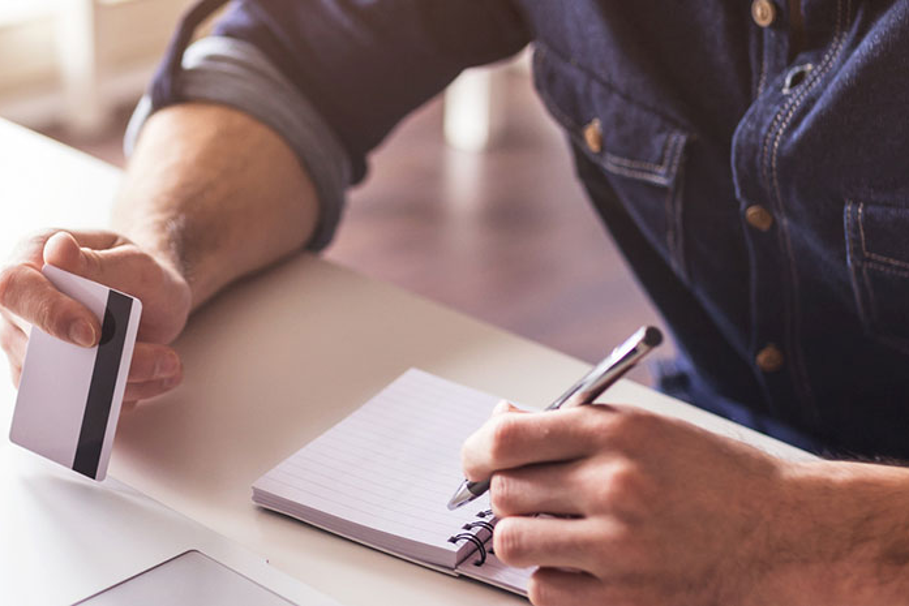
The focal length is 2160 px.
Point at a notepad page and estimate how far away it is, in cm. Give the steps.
Pixel: (389, 471)
Edge pixels: (296, 518), (497, 400)
Apparent size = √((497 − 296)² + (518 − 400)²) = 233 px
Physical size ≈ 10.4 cm
Distance from the camera = focal length × physical size ÷ apparent size = 2160 × 10.4 ÷ 233 = 96.4 cm
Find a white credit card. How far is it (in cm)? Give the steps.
Pixel: (77, 382)
Edge pixels: (59, 460), (101, 284)
Apparent size = √((101 − 59)² + (460 − 284)²) = 181 px
Physical size ≈ 8.0 cm
Distance from the camera = focal length × physical size ÷ apparent size = 2160 × 8.0 ÷ 181 = 95.5 cm
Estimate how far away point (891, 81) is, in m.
1.100
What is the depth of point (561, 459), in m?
0.875
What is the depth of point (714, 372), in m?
1.348
